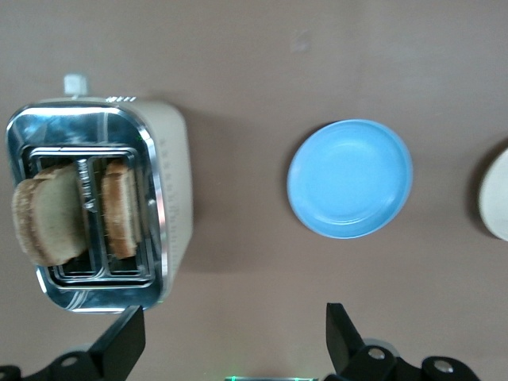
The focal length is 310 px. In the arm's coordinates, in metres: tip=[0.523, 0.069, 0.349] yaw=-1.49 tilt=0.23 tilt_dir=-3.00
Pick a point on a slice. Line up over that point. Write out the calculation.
Slice: at (46, 205)
Where the gripper would land: (246, 164)
Gap right in the picture ~ -0.194 m
Gap up in the picture ~ 0.011 m, after correcting for the viewing angle (in raw pixels, the point is below the landing spot)
Picture right, in the arm's axes = (cos(yaw), sin(yaw)) = (cos(-1.49), sin(-1.49)) = (0.081, -0.997)
Picture up, in the arm's axes = (-sin(yaw), cos(yaw)) = (0.997, 0.081)
Move = gap right * picture right + gap up * picture up = -0.194 * (0.081, -0.997) + 0.011 * (0.997, 0.081) = (-0.005, 0.194) m
Target = tip + move = (0.523, 0.069) + (-0.005, 0.194) = (0.518, 0.263) m
Distance to move = sqrt((-0.005)**2 + 0.194**2) = 0.194 m
Lined up before moving (within 0.02 m)? 0.194 >= 0.02, so no
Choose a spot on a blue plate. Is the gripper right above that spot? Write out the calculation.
Blue plate: at (350, 176)
Where the gripper would land: (246, 164)
Gap right in the picture ~ 0.171 m
Gap up in the picture ~ -0.024 m
Picture right, in the arm's axes = (cos(yaw), sin(yaw)) = (cos(-1.49), sin(-1.49)) = (0.081, -0.997)
Picture up, in the arm's axes = (-sin(yaw), cos(yaw)) = (0.997, 0.081)
Move = gap right * picture right + gap up * picture up = 0.171 * (0.081, -0.997) + (-0.024) * (0.997, 0.081) = (-0.010, -0.172) m
Target = tip + move = (0.523, 0.069) + (-0.010, -0.172) = (0.513, -0.103) m
Distance to move = sqrt((-0.010)**2 + (-0.172)**2) = 0.172 m
Lined up (within 0.02 m)? 0.172 >= 0.02, so no
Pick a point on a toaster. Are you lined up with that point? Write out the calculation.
Toaster: at (89, 132)
Where the gripper would land: (246, 164)
Gap right in the picture ~ -0.151 m
Gap up in the picture ~ 0.077 m
Picture right, in the arm's axes = (cos(yaw), sin(yaw)) = (cos(-1.49), sin(-1.49)) = (0.081, -0.997)
Picture up, in the arm's axes = (-sin(yaw), cos(yaw)) = (0.997, 0.081)
Move = gap right * picture right + gap up * picture up = -0.151 * (0.081, -0.997) + 0.077 * (0.997, 0.081) = (0.065, 0.157) m
Target = tip + move = (0.523, 0.069) + (0.065, 0.157) = (0.588, 0.226) m
Distance to move = sqrt(0.065**2 + 0.157**2) = 0.170 m
Lined up (within 0.02 m)? 0.170 >= 0.02, so no
